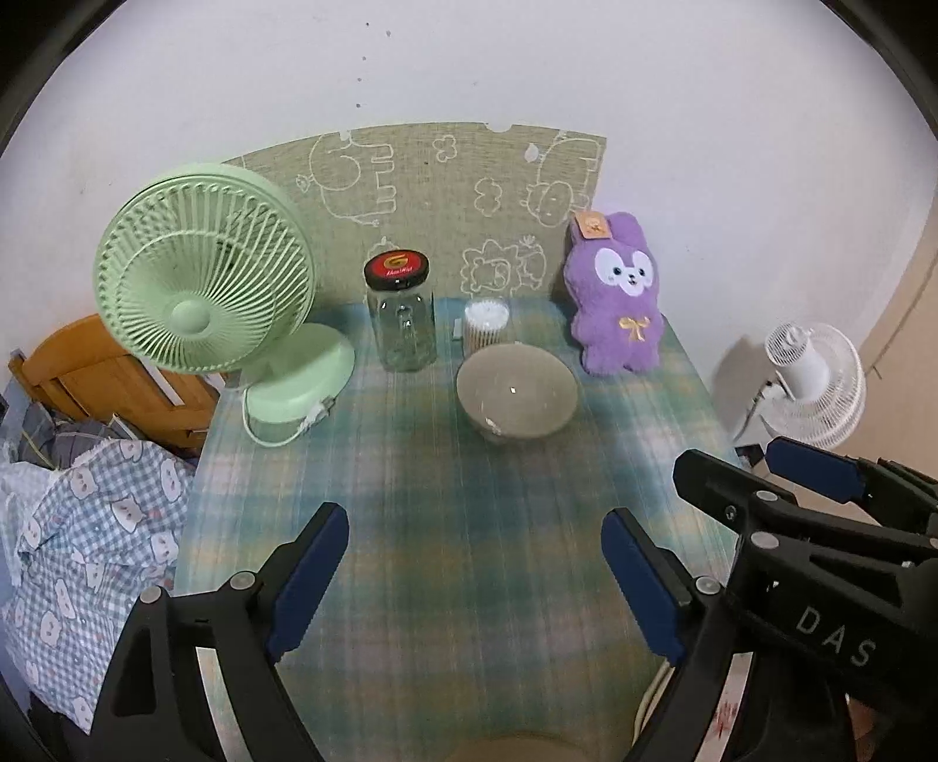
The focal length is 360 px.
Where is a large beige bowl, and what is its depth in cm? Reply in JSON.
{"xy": [513, 390], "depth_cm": 40.2}
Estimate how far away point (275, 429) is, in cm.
39.5
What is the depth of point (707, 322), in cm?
59.9
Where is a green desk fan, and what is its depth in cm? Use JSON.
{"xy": [206, 268], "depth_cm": 19.6}
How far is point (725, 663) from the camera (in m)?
0.042
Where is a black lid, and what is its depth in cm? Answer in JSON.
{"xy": [402, 268], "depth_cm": 35.9}
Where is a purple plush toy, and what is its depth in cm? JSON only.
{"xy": [610, 276], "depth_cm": 40.5}
